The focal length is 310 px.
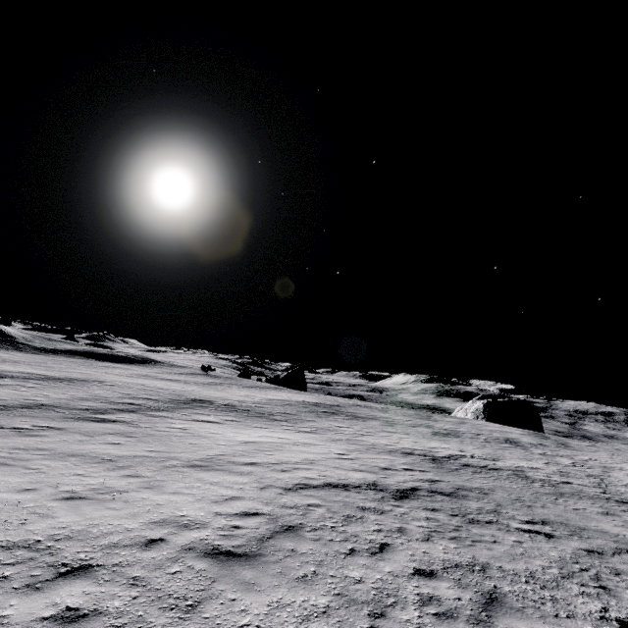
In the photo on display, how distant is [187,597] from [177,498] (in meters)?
3.86

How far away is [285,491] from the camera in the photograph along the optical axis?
9.70 metres

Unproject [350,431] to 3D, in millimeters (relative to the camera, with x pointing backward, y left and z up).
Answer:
(-25188, -2952, -9406)

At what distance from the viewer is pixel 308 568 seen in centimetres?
577

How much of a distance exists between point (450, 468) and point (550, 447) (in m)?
24.3

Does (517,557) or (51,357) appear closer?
(517,557)

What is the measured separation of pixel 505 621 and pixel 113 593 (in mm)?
6085

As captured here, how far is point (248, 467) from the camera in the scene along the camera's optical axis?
1173 cm

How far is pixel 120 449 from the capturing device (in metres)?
11.9

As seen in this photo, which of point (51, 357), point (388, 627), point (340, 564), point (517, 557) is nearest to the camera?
point (388, 627)

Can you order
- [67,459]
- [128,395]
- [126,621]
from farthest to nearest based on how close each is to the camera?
[128,395]
[67,459]
[126,621]

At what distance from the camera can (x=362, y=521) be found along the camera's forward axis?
27.0 feet

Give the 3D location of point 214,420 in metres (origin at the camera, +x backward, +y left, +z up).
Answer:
(-21.56, 6.84, -7.31)

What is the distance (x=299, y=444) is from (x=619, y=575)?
12.7 m

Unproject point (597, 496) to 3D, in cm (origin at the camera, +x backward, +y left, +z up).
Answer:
(-1503, -1355, -871)

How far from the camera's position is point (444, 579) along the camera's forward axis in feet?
19.9

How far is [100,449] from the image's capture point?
11578mm

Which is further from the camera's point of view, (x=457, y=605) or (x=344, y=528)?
(x=344, y=528)

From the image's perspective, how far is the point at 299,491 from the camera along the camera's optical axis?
32.4 ft

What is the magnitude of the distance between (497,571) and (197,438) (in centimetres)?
1322

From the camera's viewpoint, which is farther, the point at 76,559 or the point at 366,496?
the point at 366,496

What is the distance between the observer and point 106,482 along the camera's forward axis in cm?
860

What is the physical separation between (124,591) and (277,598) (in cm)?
224
